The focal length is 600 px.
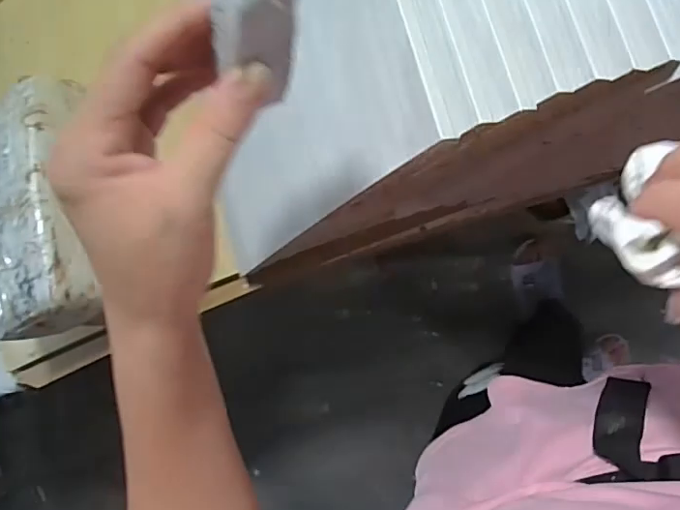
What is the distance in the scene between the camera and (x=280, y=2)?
0.19 metres

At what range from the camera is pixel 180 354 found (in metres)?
0.25

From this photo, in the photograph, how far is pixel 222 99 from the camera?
0.674 ft

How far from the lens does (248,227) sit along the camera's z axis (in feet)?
1.48

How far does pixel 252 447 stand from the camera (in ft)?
5.17

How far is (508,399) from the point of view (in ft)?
1.44

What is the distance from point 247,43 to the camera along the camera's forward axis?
7.97 inches

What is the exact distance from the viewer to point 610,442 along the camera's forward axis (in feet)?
1.02

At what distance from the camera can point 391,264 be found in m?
1.35
